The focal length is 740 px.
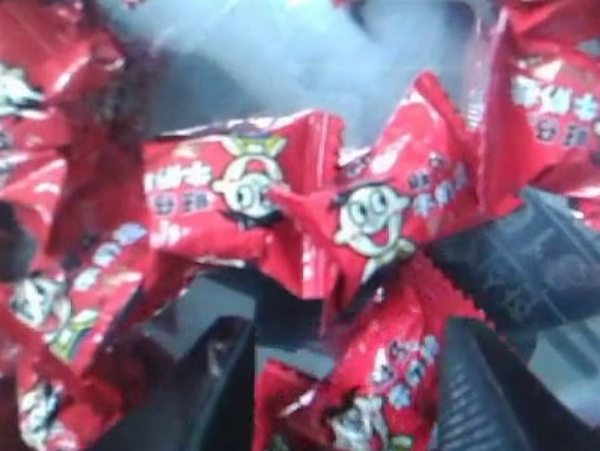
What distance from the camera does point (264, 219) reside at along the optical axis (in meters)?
0.115

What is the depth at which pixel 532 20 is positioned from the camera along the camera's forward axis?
0.108 meters

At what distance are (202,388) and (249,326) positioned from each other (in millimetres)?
20

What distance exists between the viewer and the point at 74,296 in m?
0.120

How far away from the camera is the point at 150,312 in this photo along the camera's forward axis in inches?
4.99

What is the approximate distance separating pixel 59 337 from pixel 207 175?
3.3 cm

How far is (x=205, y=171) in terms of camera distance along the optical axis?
11.7cm

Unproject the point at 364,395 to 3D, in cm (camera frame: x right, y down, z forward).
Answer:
(1.1, 2.8, 12.3)

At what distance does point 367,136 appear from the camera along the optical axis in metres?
0.130

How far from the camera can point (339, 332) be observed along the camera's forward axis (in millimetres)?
129

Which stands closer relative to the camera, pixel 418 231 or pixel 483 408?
pixel 483 408

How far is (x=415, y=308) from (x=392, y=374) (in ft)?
0.037

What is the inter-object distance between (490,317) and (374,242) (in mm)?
38

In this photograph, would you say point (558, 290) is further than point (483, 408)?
Yes

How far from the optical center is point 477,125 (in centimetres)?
11.2

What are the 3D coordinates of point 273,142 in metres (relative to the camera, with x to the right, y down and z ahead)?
(-0.004, -0.013, 0.120)

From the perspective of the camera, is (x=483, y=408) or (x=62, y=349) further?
(x=62, y=349)

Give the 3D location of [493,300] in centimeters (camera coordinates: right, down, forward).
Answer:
(3.5, 1.4, 13.4)

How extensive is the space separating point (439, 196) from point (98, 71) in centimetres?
5.7

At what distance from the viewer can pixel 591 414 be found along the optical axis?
5.41 inches

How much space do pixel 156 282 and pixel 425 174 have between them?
4.6 cm
